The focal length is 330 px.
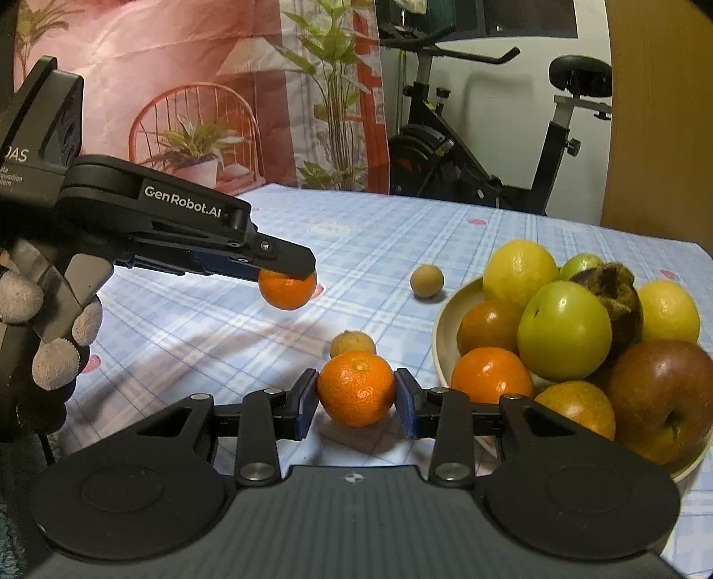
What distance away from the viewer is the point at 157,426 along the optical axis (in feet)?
0.226

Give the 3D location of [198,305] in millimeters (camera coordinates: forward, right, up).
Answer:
(280, -136, -13)

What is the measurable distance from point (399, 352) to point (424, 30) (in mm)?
1766

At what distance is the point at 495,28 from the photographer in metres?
1.017

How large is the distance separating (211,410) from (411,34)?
1.408 m

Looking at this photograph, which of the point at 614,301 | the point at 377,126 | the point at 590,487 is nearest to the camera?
the point at 590,487

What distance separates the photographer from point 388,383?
124mm

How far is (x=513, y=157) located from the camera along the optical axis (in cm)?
113.8

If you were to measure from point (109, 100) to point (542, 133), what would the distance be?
55.74 inches

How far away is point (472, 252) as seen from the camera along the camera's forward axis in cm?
32.6

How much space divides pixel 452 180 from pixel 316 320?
1044 millimetres

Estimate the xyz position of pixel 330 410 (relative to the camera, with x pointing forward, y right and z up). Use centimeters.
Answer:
(12.3, -0.7, -4.6)

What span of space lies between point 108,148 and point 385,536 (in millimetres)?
991

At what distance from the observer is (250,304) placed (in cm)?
27.3

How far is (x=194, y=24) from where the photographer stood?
63.9cm

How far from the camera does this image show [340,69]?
96.0 centimetres

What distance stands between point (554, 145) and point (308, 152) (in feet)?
2.532

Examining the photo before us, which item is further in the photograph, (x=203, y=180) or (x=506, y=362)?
(x=203, y=180)

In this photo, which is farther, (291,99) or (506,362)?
(291,99)

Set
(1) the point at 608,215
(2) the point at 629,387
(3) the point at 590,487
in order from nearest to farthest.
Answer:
(3) the point at 590,487 → (2) the point at 629,387 → (1) the point at 608,215

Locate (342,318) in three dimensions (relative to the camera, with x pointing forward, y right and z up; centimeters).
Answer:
(24.9, -0.6, -2.1)

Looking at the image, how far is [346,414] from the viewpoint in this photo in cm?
11.9

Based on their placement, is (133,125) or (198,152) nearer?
(133,125)
